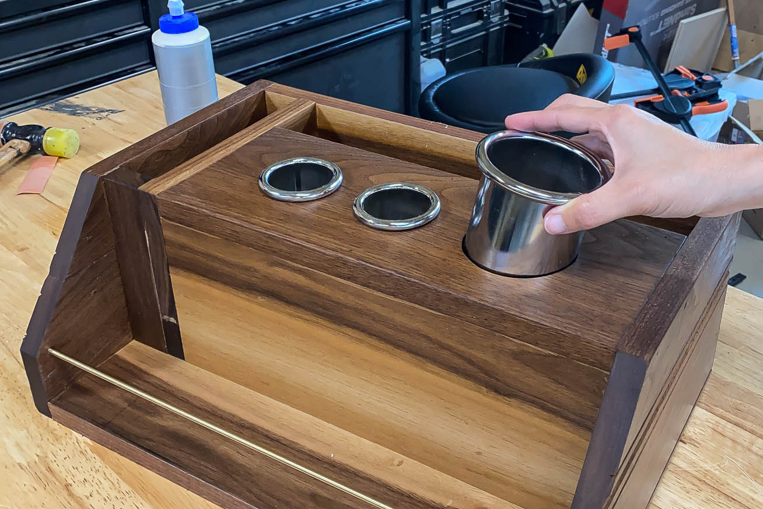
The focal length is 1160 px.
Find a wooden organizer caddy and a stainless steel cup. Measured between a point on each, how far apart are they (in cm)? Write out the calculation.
Wooden organizer caddy: pixel (378, 362), depth ≈ 89.2 cm
Stainless steel cup: pixel (527, 201), depth ≈ 84.4 cm
Difference across the image ≈ 16.7 cm
Depth difference = 89.2 - 84.4 = 4.8 cm
Distance = √(difference across the image² + depth difference²) = √(16.7² + 4.8²) = 17.4 cm
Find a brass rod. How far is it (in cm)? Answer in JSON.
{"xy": [302, 469], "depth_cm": 89.0}
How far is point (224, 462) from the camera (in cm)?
90.8
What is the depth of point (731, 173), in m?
0.85
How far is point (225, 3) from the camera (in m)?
1.84
